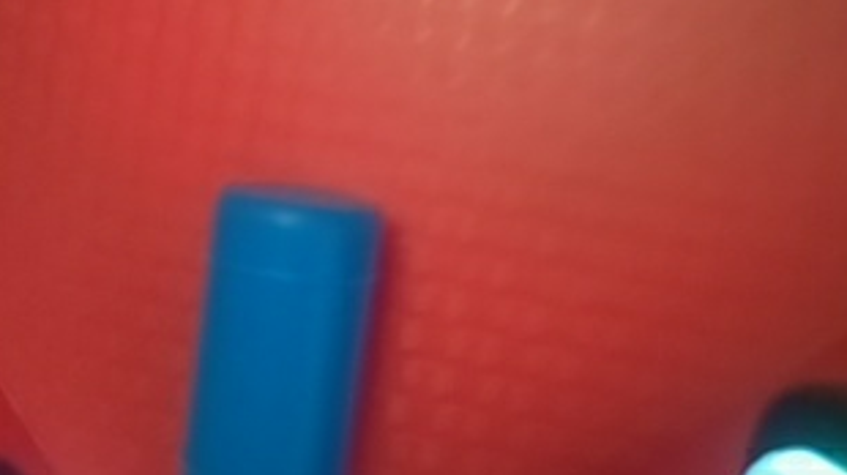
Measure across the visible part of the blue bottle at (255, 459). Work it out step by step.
Physical size ≈ 3.0 cm
Opposite edges: (188, 450), (342, 472)
Size in pixels = √((342 − 188)² + (472 − 450)²) = 156 px
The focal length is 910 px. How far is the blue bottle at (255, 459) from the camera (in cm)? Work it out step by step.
Depth = focal length × physical size ÷ size in pixels = 910 × 3.0 ÷ 156 = 17.5 cm
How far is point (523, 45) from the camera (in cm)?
18.1
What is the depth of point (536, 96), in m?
0.181
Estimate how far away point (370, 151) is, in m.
0.186
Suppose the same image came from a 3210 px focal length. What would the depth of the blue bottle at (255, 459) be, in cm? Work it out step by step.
Depth = focal length × physical size ÷ size in pixels = 3210 × 3.0 ÷ 156 = 61.7 cm
